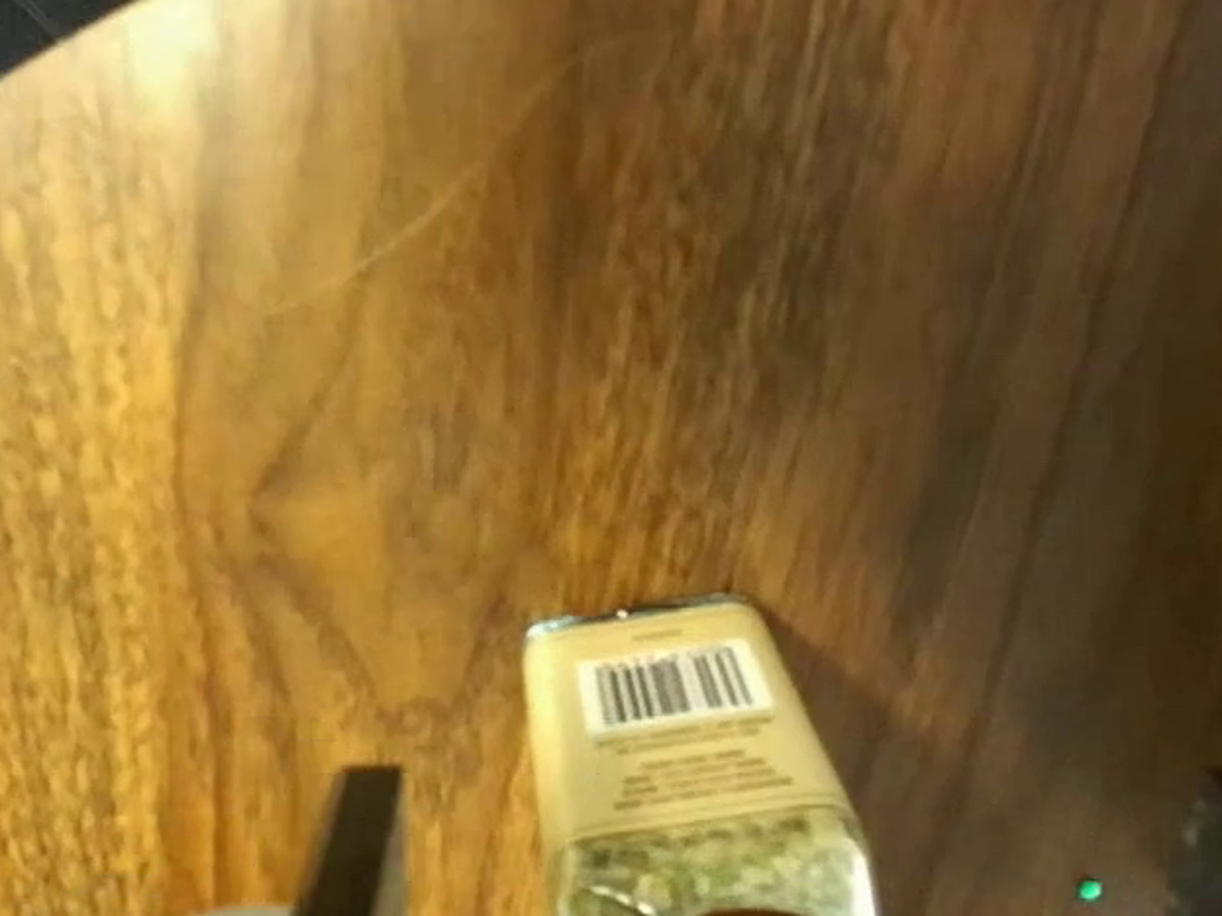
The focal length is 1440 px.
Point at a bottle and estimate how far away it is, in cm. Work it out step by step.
Pixel: (707, 801)
Edges: (550, 895), (868, 861)
Size in pixels = √((868 - 550)² + (895 - 861)²) = 320 px
Actual size ≈ 4.1 cm
Depth = focal length · actual size / size in pixels = 1440 · 4.1 / 320 = 18.4 cm
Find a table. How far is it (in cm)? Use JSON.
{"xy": [310, 387], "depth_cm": 23.6}
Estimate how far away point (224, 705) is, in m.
0.262
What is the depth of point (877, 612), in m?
0.259
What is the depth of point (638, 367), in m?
0.237
